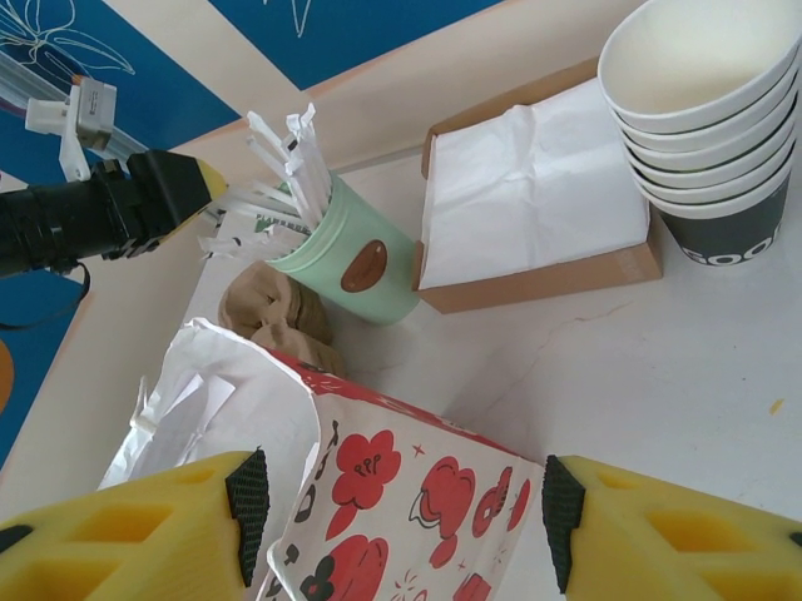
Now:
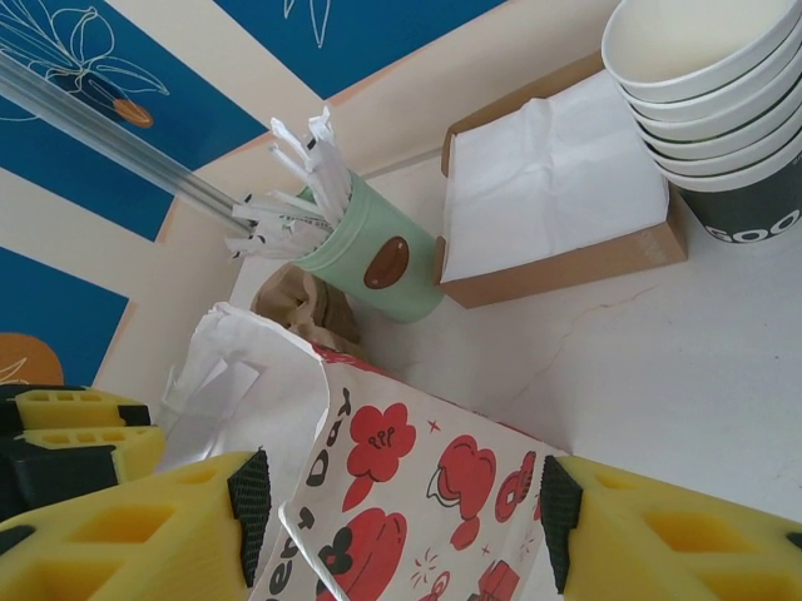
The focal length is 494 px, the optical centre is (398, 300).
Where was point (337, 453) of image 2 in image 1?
[324, 485]
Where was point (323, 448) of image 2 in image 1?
[312, 483]
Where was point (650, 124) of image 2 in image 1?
[640, 151]
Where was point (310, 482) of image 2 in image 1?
[297, 519]
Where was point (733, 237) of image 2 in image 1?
[708, 260]
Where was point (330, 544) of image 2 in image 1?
[312, 573]
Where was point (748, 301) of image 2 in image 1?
[719, 322]
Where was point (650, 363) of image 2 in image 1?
[624, 379]
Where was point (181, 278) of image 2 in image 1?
[143, 266]
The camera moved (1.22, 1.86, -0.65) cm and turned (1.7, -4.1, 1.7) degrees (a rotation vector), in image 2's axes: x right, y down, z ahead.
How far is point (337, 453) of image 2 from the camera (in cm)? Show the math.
Same point in image 1: (324, 485)
Lens distortion: small
Without the rotation = (324, 485) rotated by (-1.7, 4.1, -1.7) degrees = (365, 502)
Shift in y = 502 - 453 = 49 px
Pixels from centre = 502 - 300 = 202 px
Depth = (focal length * move down - pixels from centre * move ahead) / shift = (494 * 1.86 - 202 * (-0.65)) / 49 = (918.84 - (-131.3)) / 49 = 1050.14 / 49 = 21.4 cm
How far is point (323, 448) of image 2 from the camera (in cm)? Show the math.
Same point in image 1: (312, 483)
Lens distortion: small
Without the rotation = (312, 483) rotated by (-1.7, 4.1, -1.7) degrees = (353, 500)
Shift in y = 500 - 448 = 52 px
Pixels from centre = 500 - 300 = 200 px
Depth = (focal length * move down - pixels from centre * move ahead) / shift = (494 * 1.86 - 200 * (-0.65)) / 52 = (918.84 - (-130)) / 52 = 1048.84 / 52 = 20.2 cm
